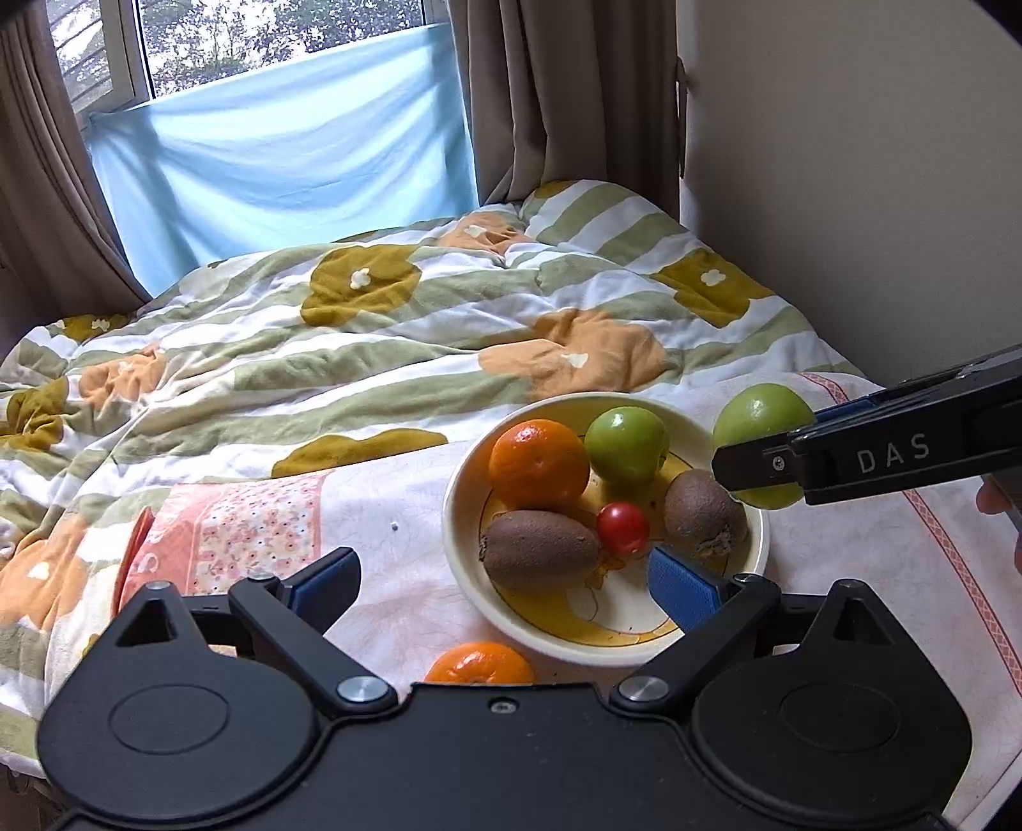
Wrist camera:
Prompt: Can you estimate how far the flowered duvet at pixel (384, 333) is from the red tomato at pixel (623, 528) in centimeters? Roughly is fine.
Response: About 64cm

Prompt: The green apple at pixel (626, 445) — how wide is it in reality in centimeters? Roughly is fine.
Response: About 5cm

Prompt: farther from camera: the cloth at pixel (256, 525) or the cream bowl at pixel (639, 647)?
Response: The cloth

